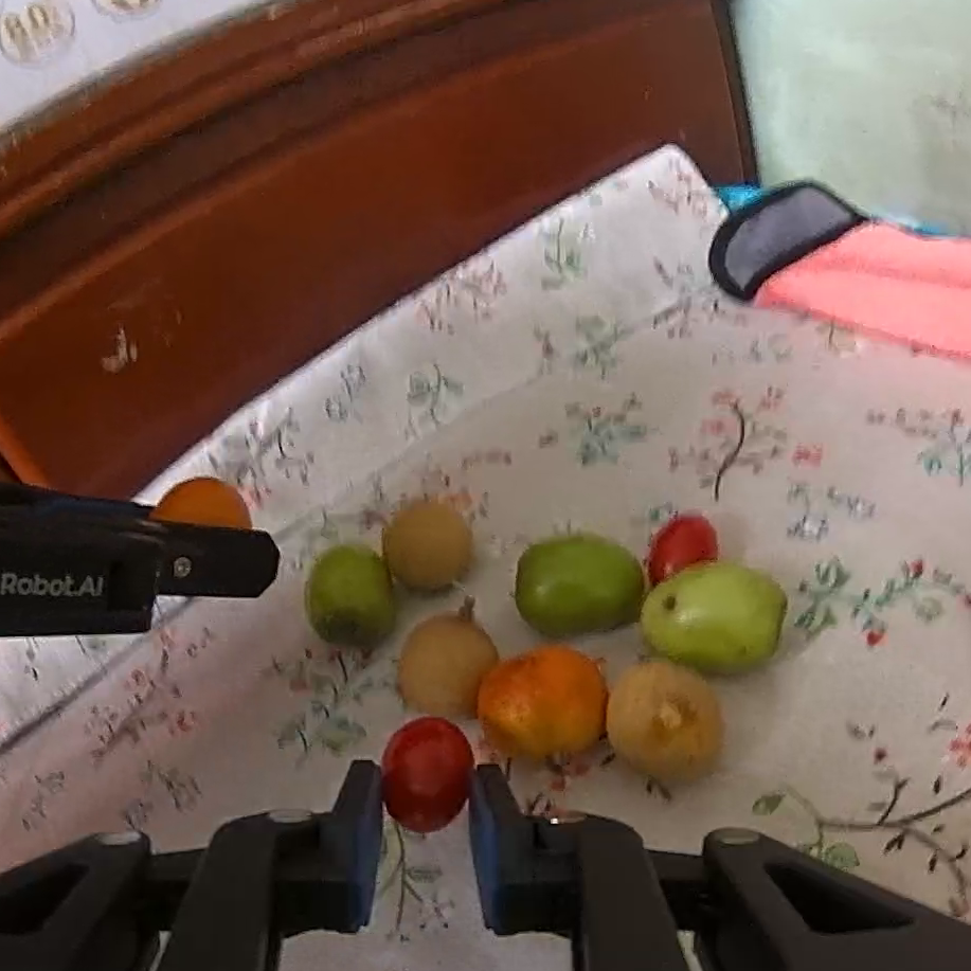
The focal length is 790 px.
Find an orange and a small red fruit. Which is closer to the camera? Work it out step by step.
Orange: pixel (545, 698), depth ≈ 18.2 cm
Small red fruit: pixel (428, 755), depth ≈ 13.6 cm
Comparison: 13.6 < 18.2
Answer: small red fruit
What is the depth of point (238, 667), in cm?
26.1
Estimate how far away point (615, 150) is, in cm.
35.7
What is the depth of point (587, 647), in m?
0.217
